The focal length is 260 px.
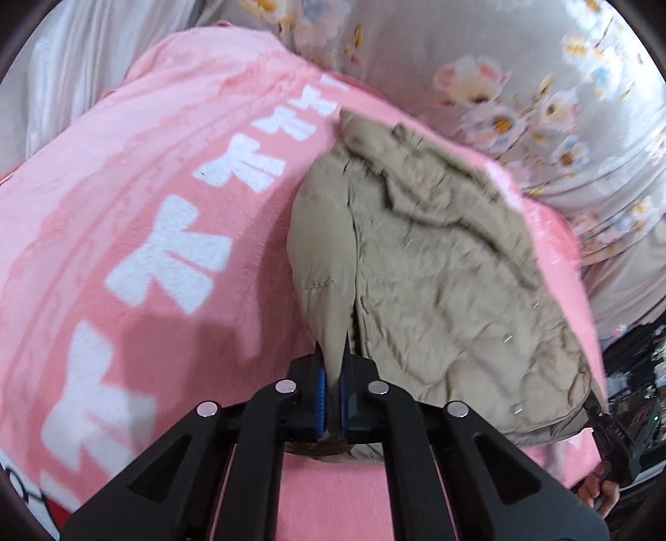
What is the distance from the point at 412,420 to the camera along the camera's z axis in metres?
0.06

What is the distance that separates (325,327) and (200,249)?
0.549 feet

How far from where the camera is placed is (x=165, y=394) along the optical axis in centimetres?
14.6

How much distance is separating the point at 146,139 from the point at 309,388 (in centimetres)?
39.5

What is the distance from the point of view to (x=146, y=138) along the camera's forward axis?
0.26m

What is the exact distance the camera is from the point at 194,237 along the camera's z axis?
224mm

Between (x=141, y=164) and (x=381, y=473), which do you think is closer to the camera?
(x=381, y=473)

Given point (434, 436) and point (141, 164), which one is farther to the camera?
point (141, 164)

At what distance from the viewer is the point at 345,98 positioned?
51.6 centimetres

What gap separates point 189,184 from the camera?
0.828 feet

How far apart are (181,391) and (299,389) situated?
0.462 ft

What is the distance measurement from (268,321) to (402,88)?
0.68m

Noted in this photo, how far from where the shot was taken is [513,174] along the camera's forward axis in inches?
27.55

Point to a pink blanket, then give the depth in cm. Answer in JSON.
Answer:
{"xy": [145, 187], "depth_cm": 22.7}

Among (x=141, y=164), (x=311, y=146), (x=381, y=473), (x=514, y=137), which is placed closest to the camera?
(x=381, y=473)

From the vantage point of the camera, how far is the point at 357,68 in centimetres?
53.4

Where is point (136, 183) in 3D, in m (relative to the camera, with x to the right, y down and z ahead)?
(-0.232, -0.103, 0.225)

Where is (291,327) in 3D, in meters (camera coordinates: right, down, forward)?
(-0.035, 0.049, 0.217)

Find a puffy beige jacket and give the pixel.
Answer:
(416,271)
